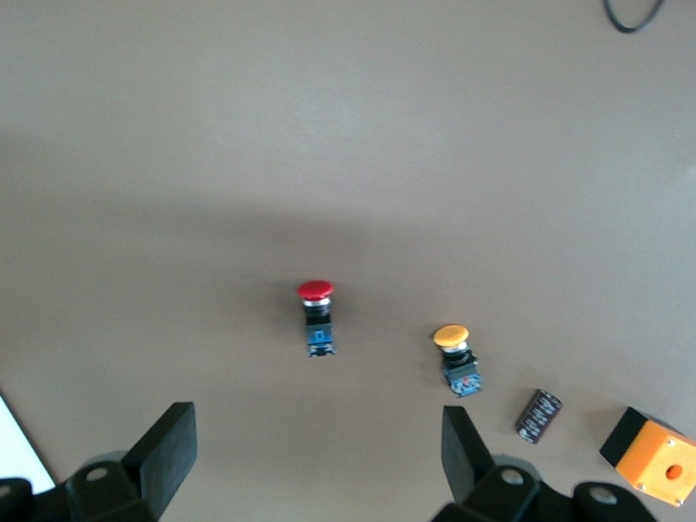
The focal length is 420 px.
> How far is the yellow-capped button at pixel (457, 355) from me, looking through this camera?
The yellow-capped button at pixel (457, 355) sits about 0.484 meters away.
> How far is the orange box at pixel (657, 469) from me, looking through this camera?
The orange box at pixel (657, 469) sits about 0.493 meters away.
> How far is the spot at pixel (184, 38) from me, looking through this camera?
The spot at pixel (184, 38) sits about 0.410 meters away.
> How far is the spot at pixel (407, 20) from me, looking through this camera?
The spot at pixel (407, 20) sits about 0.421 meters away.
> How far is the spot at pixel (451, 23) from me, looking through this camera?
The spot at pixel (451, 23) sits about 0.424 meters away.
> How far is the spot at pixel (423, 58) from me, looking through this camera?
The spot at pixel (423, 58) sits about 0.430 meters away.
